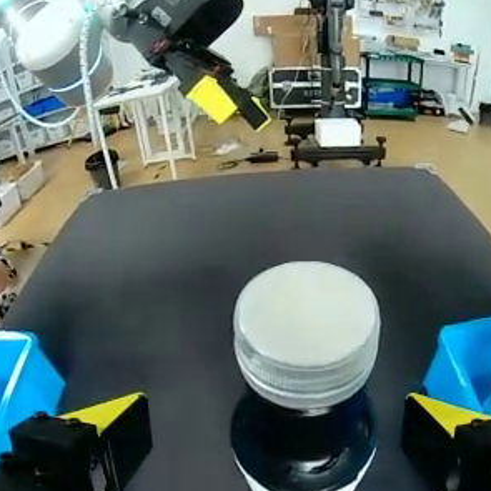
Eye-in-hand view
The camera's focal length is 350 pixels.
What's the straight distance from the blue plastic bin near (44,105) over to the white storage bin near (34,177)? 161.8 cm
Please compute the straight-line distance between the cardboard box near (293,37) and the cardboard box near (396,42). 126.8 cm
